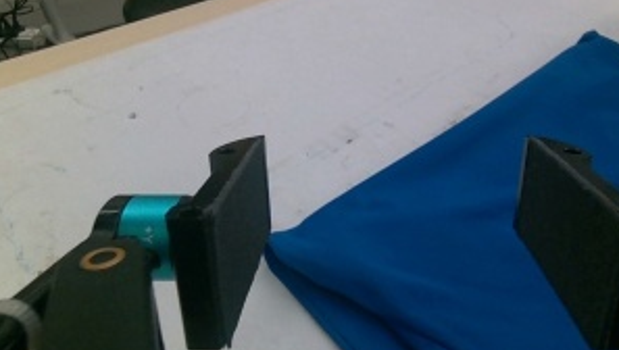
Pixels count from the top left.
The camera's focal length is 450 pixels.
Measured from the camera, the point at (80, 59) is 37.8 centimetres away.
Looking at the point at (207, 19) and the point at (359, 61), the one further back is the point at (207, 19).
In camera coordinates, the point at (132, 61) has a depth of 37.5 centimetres.
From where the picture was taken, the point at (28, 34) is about 169.9 centimetres away.
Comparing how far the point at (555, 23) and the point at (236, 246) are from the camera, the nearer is the point at (236, 246).
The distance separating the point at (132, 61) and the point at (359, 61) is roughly 18.2 centimetres.
